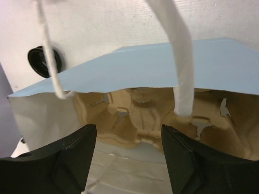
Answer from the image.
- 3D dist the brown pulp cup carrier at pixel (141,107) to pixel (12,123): 69 centimetres
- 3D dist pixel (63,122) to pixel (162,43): 24 centimetres
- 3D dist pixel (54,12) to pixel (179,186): 45 centimetres
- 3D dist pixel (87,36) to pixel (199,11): 25 centimetres
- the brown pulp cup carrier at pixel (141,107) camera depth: 17 centimetres
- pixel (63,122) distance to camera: 21 centimetres
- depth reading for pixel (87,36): 38 centimetres
